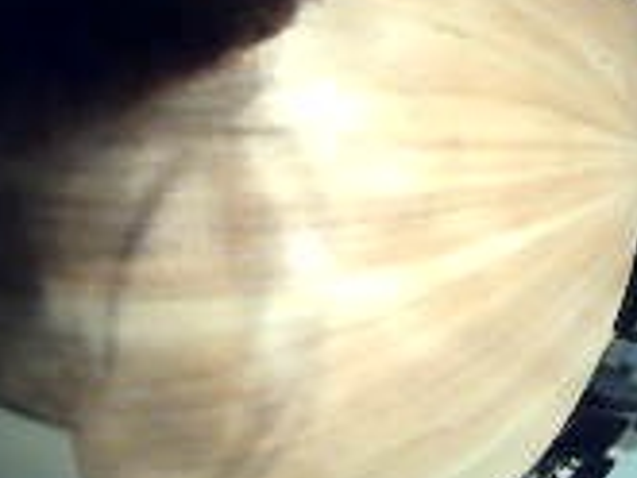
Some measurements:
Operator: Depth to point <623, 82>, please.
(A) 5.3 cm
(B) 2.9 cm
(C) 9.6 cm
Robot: (C) 9.6 cm
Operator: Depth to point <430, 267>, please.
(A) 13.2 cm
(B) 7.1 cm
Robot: (B) 7.1 cm
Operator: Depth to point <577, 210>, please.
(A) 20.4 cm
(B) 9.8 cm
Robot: (B) 9.8 cm
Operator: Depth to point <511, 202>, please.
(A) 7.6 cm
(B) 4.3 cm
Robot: (A) 7.6 cm
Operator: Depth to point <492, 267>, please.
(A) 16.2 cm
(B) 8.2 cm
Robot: (B) 8.2 cm
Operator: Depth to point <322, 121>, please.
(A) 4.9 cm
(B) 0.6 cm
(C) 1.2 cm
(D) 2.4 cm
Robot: (A) 4.9 cm
